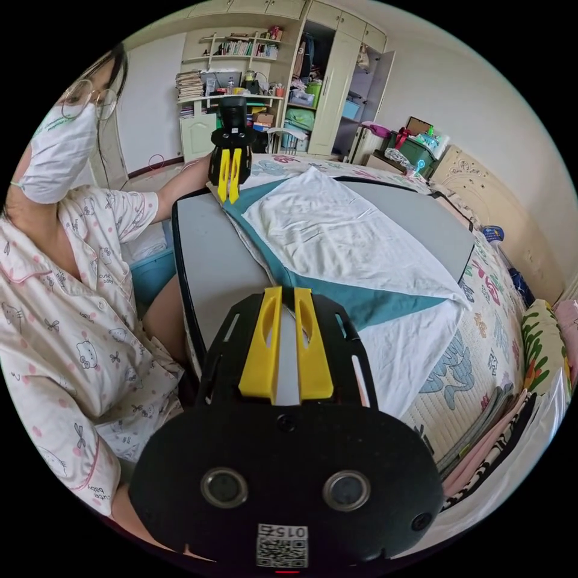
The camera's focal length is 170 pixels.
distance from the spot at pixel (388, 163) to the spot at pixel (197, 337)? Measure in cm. 262.3
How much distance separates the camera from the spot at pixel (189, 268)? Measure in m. 0.255
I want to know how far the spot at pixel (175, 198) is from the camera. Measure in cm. 39.1
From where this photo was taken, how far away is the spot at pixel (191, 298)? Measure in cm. 22.7
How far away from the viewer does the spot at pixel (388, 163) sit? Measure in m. 1.565
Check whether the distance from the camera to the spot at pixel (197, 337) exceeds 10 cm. yep
